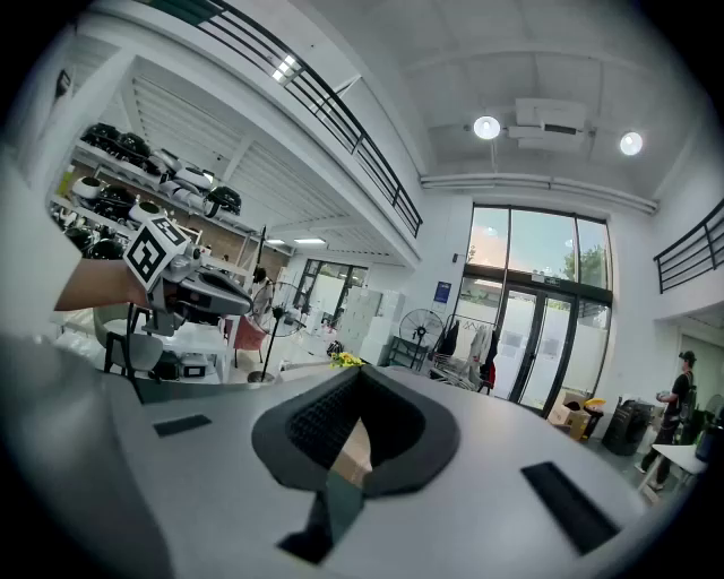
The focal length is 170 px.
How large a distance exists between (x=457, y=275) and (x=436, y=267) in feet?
1.718

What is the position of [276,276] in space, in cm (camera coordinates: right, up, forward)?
(-330.3, 32.1, 618.7)

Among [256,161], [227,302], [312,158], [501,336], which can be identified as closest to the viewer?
[227,302]

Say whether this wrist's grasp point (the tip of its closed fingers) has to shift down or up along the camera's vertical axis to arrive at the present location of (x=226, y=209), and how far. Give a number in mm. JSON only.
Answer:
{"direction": "up", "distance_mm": 729}

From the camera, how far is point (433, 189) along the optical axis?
167.84 inches

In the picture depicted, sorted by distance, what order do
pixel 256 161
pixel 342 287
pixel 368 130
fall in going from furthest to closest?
pixel 342 287
pixel 368 130
pixel 256 161

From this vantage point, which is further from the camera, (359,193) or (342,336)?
(342,336)

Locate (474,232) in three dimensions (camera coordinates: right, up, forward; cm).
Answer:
(272.3, 127.7, 365.0)

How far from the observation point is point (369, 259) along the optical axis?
4942 millimetres

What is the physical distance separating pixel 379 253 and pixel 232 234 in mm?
5380

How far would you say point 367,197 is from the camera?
2303 millimetres

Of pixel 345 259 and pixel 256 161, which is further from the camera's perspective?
pixel 345 259

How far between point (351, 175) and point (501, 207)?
12.766ft

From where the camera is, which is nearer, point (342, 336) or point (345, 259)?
point (342, 336)

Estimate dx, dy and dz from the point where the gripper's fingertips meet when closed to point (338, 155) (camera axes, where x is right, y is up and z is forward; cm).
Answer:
(-26.1, 151.3, 155.1)

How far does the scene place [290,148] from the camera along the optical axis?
1339 millimetres

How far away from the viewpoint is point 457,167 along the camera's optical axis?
3789 mm

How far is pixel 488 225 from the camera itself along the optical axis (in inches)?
137.30

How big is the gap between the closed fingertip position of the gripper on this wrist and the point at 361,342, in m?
3.974

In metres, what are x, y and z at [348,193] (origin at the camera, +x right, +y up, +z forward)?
(-0.175, 1.175, 2.060)

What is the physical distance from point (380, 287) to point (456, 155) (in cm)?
420.7

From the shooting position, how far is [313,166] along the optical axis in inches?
62.89

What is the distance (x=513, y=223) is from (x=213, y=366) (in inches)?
233.86

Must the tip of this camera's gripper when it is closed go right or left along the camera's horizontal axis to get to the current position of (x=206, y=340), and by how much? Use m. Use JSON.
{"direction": "left", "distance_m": 1.515}

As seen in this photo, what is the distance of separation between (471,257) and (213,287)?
172.48 inches

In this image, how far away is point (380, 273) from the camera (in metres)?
4.592

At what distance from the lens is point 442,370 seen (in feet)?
9.826
